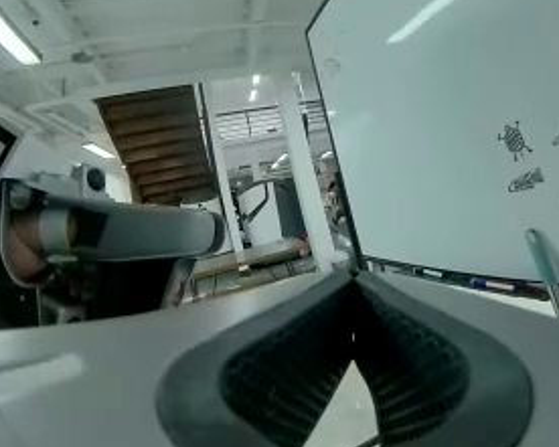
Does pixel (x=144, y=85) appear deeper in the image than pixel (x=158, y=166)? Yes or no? no
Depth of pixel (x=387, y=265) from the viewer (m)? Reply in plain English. 0.94 m or so.
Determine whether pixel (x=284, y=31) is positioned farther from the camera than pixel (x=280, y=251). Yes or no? yes
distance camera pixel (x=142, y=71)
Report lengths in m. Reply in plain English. 3.07 m.
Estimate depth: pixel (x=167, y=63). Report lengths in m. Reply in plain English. Looks like 3.04 m.
